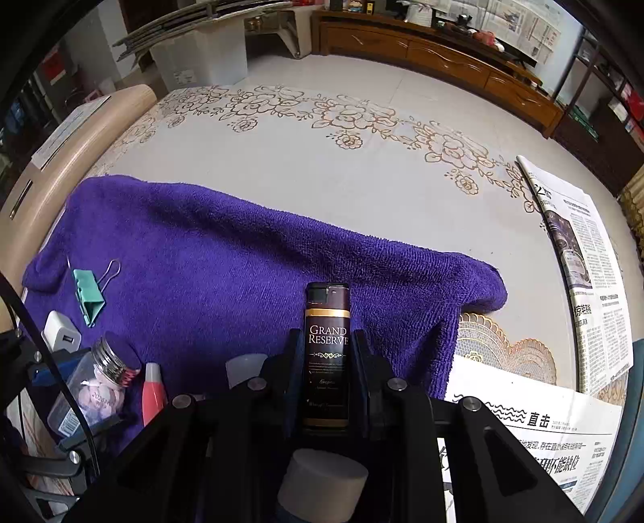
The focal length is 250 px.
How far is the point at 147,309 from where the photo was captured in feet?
0.432

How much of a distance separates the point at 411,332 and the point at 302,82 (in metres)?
1.454

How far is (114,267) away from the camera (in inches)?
5.63

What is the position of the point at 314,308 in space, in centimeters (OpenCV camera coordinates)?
(-0.6, 1.7, 12.2)

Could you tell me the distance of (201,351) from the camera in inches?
4.88

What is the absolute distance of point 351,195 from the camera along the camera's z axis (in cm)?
17.5

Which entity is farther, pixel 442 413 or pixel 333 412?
pixel 333 412

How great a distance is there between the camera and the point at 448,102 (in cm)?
103.7

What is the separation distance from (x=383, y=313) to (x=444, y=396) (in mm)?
52

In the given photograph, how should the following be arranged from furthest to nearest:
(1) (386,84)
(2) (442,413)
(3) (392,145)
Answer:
(1) (386,84)
(3) (392,145)
(2) (442,413)

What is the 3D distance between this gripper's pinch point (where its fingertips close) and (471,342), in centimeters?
9.1

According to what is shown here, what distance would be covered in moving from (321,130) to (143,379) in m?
0.248

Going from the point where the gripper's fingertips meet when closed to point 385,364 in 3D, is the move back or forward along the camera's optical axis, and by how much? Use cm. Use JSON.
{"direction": "back", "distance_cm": 3.7}

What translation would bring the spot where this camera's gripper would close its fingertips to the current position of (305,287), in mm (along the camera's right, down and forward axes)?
(-13, -30, 8)

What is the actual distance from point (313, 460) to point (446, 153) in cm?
26.1

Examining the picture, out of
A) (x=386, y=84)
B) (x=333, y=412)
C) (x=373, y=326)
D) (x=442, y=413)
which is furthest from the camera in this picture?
(x=386, y=84)

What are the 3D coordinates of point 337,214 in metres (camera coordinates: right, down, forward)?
(0.007, -0.041, 0.168)

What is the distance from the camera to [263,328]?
131 millimetres

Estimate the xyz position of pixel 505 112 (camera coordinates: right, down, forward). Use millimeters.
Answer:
(1238, -1125, 1095)

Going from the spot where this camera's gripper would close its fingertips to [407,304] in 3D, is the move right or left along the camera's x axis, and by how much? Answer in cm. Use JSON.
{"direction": "right", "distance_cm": 3.8}

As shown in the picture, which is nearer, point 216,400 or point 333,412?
point 216,400

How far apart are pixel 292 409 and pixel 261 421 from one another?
0.012 meters

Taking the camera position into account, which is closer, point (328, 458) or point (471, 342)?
point (328, 458)

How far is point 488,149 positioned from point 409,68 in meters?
1.657

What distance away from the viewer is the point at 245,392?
0.237ft

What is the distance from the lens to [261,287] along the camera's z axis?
13.9 cm

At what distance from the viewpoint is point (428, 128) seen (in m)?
0.218
